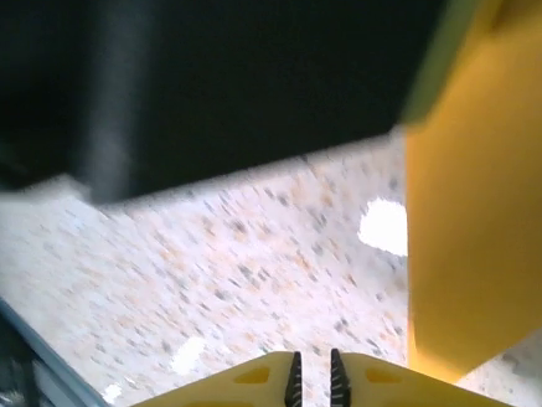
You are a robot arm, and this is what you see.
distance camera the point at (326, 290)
12.5 cm.
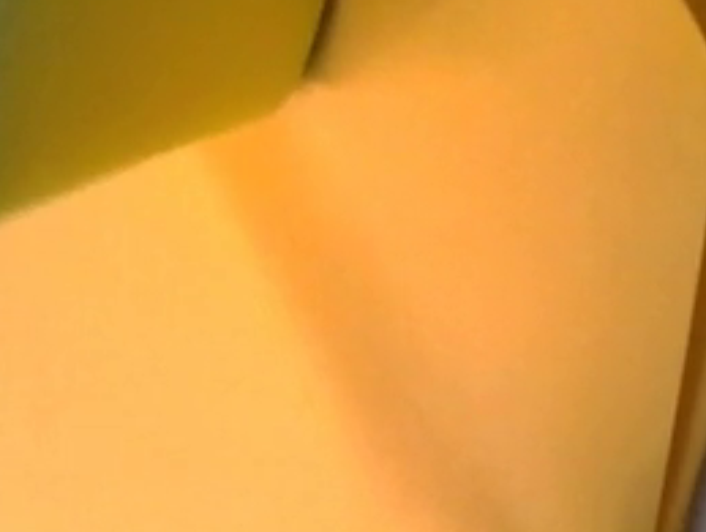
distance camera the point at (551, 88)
8.2 cm.
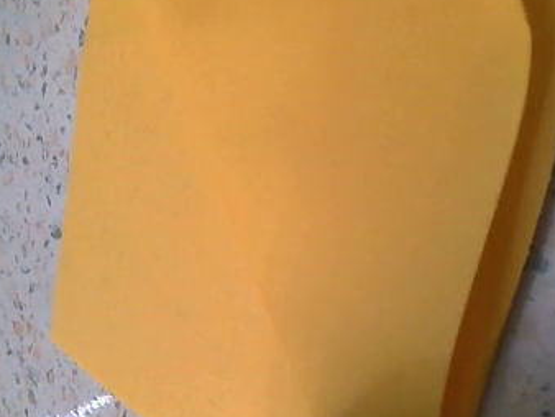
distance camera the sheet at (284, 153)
9.2 cm.
